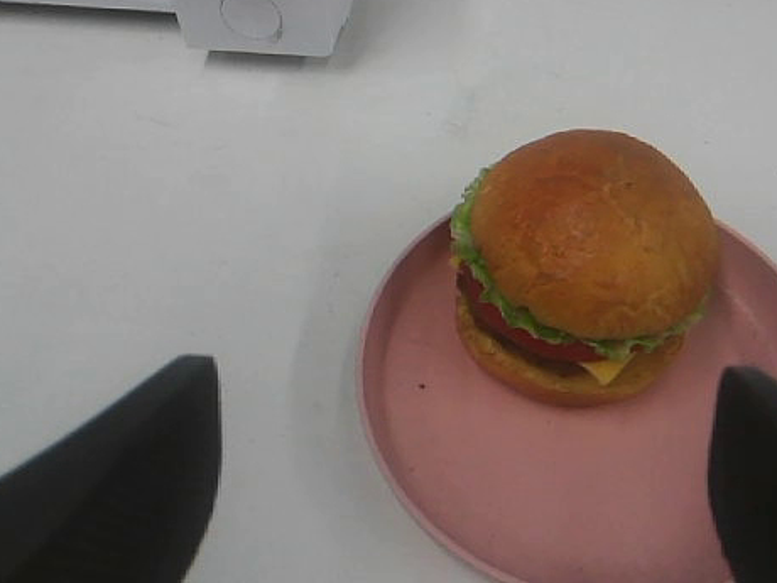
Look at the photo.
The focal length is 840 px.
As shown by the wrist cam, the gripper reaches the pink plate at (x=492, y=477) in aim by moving down.
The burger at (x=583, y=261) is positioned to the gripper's right.
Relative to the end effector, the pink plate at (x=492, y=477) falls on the right.
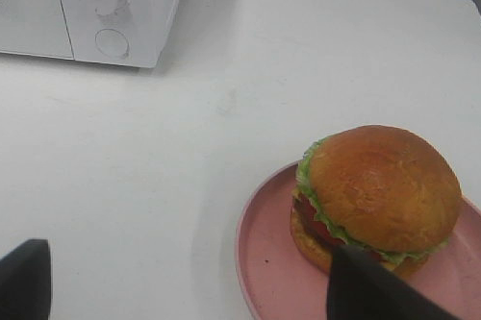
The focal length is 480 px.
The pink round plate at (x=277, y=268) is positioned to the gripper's right.
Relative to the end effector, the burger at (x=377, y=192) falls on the right.
